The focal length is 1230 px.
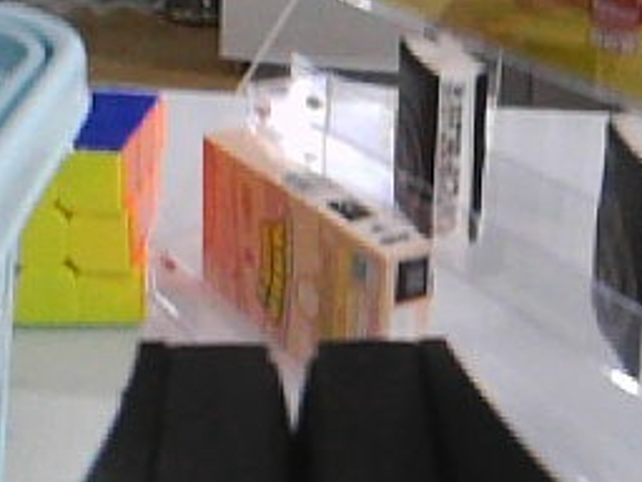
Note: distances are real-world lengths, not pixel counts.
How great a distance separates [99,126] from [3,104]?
0.255 meters

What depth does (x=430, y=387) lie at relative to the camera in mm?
107

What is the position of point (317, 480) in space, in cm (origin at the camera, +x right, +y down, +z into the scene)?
(0.0, 1.8, 9.7)

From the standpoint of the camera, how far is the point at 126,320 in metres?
0.596

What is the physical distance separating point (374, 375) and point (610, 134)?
34.0 cm

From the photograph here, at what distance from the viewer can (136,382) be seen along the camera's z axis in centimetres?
10.5

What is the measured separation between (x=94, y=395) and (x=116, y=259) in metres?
0.067

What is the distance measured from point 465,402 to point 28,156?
21.9 cm

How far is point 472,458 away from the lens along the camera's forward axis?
3.74 inches

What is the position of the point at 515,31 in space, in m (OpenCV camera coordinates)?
(0.083, -0.089, 0.526)

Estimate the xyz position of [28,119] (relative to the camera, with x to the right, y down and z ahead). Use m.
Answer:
(-0.074, -0.031, 0.310)

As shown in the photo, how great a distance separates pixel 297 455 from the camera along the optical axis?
0.334 ft

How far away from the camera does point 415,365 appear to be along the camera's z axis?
11.2 cm

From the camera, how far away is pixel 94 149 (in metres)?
0.554

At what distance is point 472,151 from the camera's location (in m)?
0.505

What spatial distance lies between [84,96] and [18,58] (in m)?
0.033

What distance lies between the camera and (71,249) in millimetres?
573
